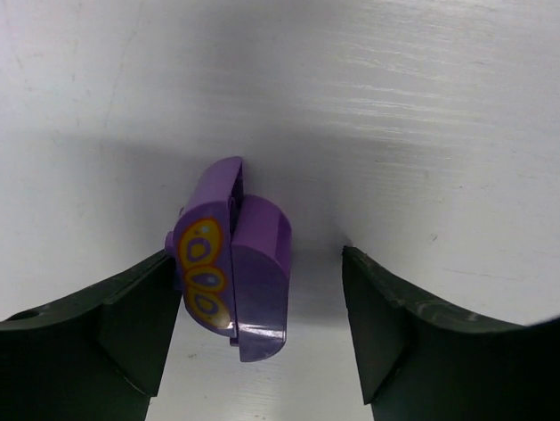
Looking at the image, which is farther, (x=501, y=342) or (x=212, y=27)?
(x=212, y=27)

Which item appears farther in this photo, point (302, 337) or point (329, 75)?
point (302, 337)

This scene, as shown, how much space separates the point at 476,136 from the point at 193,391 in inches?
8.31

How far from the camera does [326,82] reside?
114mm

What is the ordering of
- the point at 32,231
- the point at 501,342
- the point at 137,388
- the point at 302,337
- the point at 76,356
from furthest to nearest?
the point at 302,337
the point at 32,231
the point at 137,388
the point at 76,356
the point at 501,342

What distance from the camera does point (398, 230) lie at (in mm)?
143

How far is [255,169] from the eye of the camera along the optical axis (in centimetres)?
13.2

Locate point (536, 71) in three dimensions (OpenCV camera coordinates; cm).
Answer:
(7.9, -4.2, 10.8)

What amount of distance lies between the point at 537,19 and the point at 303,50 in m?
0.067

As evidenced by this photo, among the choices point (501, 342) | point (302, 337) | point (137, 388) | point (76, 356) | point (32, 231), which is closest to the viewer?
point (501, 342)

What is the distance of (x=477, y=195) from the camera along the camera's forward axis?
13.2 cm

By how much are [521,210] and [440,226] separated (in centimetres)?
3.0

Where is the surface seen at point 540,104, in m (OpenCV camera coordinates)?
(0.084, -0.034, 0.113)

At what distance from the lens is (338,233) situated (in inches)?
5.72

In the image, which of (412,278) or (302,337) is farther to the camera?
(302,337)

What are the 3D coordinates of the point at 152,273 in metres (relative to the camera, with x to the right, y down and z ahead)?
(-0.041, 0.020, 0.112)

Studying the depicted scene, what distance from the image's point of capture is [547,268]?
148mm

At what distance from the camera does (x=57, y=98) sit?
12.2 cm

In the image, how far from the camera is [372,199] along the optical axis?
136 mm

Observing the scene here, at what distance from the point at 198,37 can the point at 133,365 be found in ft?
0.328

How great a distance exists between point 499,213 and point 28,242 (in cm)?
20.5

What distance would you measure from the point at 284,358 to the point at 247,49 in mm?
158

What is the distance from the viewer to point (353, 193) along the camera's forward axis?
135mm
